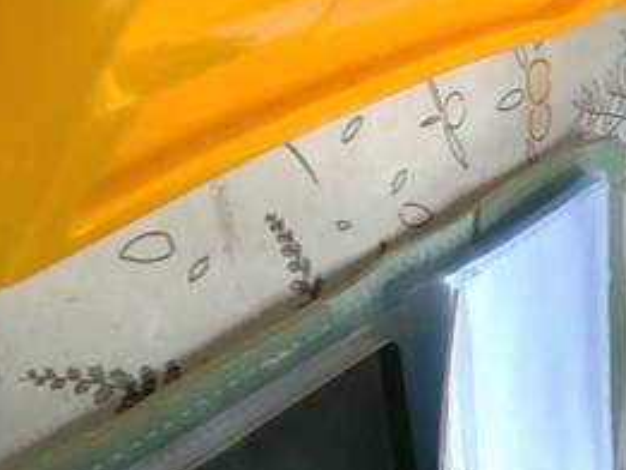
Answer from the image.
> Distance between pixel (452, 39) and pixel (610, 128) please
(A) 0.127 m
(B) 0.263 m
(A)
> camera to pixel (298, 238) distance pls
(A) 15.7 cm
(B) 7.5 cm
(A)
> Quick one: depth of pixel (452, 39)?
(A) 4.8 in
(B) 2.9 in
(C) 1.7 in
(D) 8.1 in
(A)
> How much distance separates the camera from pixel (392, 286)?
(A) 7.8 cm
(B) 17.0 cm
(B)
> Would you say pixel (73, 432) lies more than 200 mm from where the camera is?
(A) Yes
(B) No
(B)
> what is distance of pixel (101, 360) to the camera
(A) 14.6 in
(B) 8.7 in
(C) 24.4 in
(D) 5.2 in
(D)
